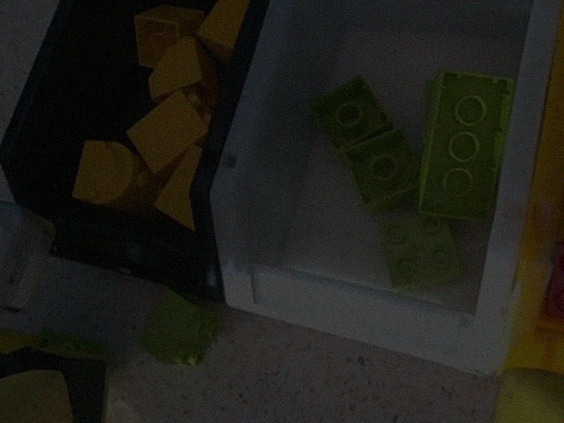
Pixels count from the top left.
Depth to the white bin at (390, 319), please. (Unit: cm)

24.8

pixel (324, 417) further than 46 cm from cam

no

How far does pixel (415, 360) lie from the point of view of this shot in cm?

28.0

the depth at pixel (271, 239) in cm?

29.3

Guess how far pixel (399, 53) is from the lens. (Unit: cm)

32.0

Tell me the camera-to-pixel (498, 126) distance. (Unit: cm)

25.4

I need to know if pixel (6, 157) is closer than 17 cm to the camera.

no

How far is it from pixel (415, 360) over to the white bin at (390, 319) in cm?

4.3

